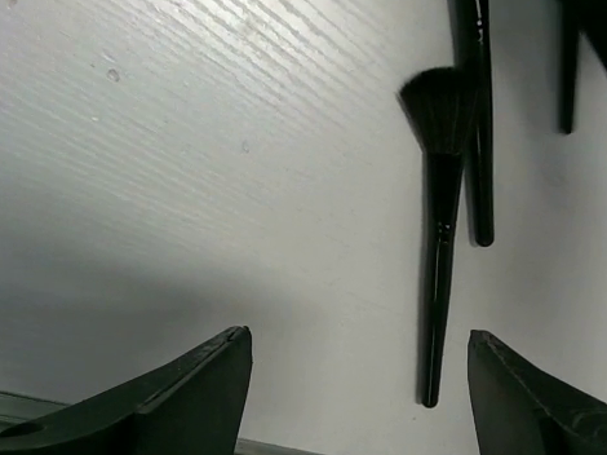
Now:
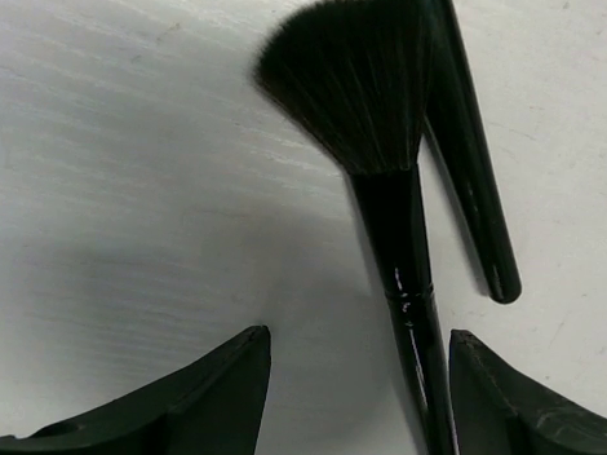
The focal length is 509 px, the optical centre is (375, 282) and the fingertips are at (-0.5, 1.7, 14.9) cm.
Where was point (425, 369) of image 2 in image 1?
[441, 272]
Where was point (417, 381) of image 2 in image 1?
[434, 279]
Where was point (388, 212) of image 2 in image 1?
[444, 176]
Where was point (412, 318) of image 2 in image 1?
[442, 238]
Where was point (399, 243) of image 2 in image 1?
[445, 194]
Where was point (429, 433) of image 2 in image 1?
[429, 322]
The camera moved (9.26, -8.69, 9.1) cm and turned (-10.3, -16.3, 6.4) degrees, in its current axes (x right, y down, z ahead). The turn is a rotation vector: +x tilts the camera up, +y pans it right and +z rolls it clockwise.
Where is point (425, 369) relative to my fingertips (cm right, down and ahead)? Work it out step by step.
In image 1: (441, 272)
Lens distortion: small
Corrected for the turn = (441, 272) rotated by (10.3, 16.3, -6.4) degrees = (595, 157)
Parallax in y = 157 - 369 = -212 px
Pixels from centre = 157 - 282 = -125 px
Depth = (focal length · move down - pixels from centre · move ahead) / parallax = (509 · (-8.69) - (-125) · 9.1) / (-212) = (-4423.21 - (-1137.5)) / (-212) = -3285.71 / (-212) = 15.5 cm
Right of the camera = (x - centre x) · depth / focal length = (425 - 375) · 15.5 / 509 = 1.5 cm
Down from the camera = (y - centre y) · depth / focal length = (369 - 282) · 15.5 / 509 = 2.6 cm
From the fingertips = (right, down, depth) - fingertips = (1.5, 2.6, 15.5) - (-0.5, 1.7, 14.9) = (2.0, 0.9, 0.6) cm
Is that point where the fingertips would close? maybe
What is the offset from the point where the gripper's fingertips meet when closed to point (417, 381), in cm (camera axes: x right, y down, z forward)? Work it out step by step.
In image 1: (434, 279)
Lens distortion: small
Corrected for the turn = (434, 279) rotated by (10.3, 16.3, -6.4) degrees = (587, 166)
Parallax in y = 166 - 381 = -215 px
Pixels from centre = 166 - 282 = -116 px
Depth = (focal length · move down - pixels from centre · move ahead) / parallax = (509 · (-8.69) - (-116) · 9.1) / (-215) = (-4423.21 - (-1055.6)) / (-215) = -3367.61 / (-215) = 15.7 cm
Right of the camera = (x - centre x) · depth / focal length = (417 - 375) · 15.7 / 509 = 1.3 cm
Down from the camera = (y - centre y) · depth / focal length = (381 - 282) · 15.7 / 509 = 3.1 cm
From the fingertips = (right, down, depth) - fingertips = (1.3, 3.1, 15.7) - (-0.5, 1.7, 14.9) = (1.8, 1.4, 0.8) cm
Is that point where the fingertips would close? maybe
